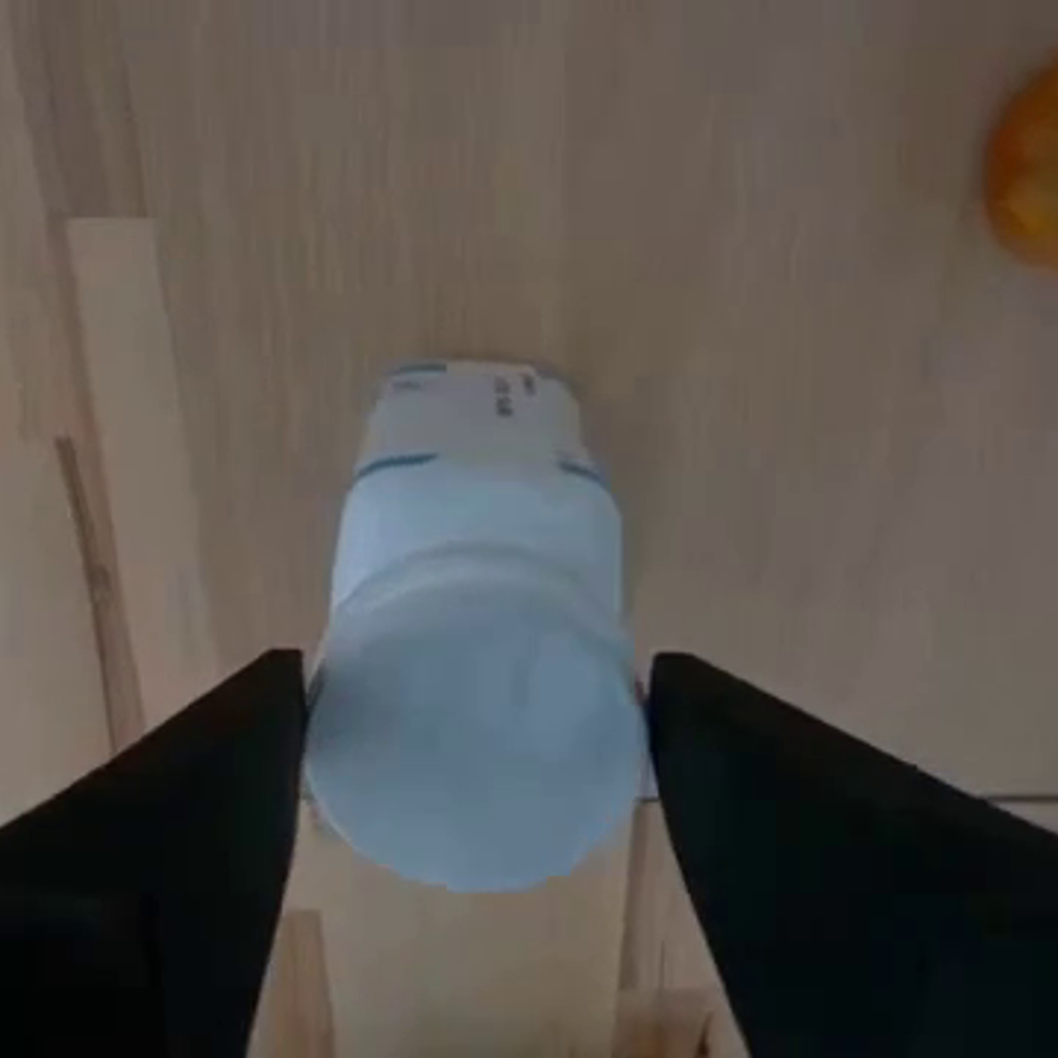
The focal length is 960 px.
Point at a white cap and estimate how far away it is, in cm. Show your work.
Position in the image: (474, 724)
Edges: (476, 551), (476, 889)
Span in pixels = 889 - 551 = 338 px
Actual span ≈ 3.8 cm
Distance from the camera = focal length · actual span / span in pixels = 960 · 3.8 / 338 = 10.8 cm
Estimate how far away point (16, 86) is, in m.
0.198
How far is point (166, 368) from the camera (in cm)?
22.2
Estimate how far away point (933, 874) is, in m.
0.061
